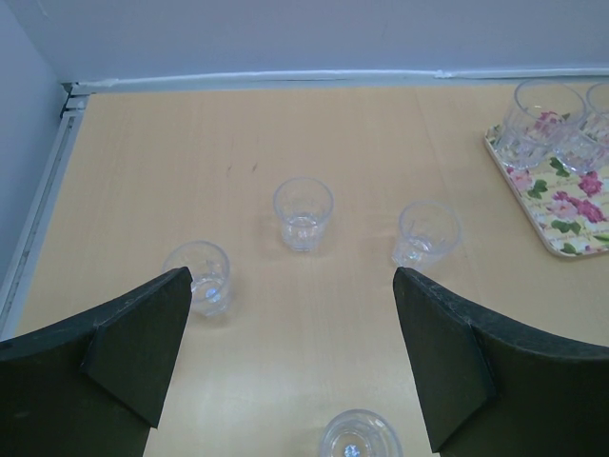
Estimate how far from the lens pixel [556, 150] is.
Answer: 0.511 metres
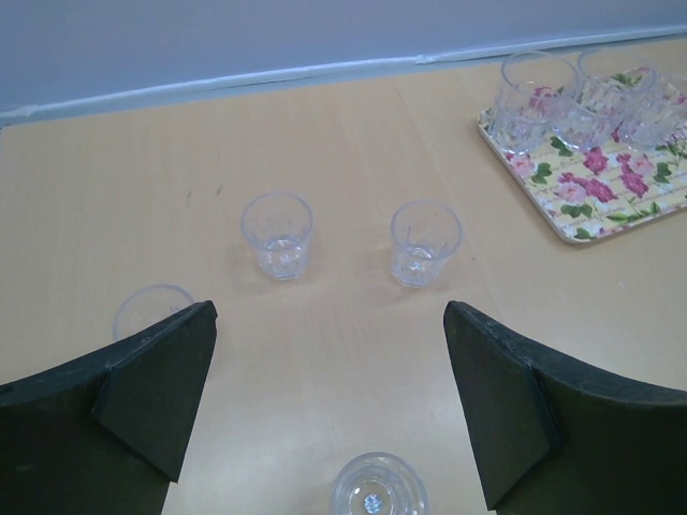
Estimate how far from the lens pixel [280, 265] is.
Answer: 0.408 metres
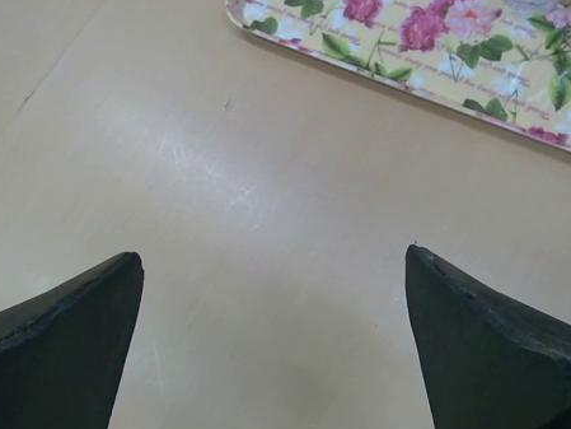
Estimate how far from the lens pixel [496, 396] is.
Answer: 0.085 metres
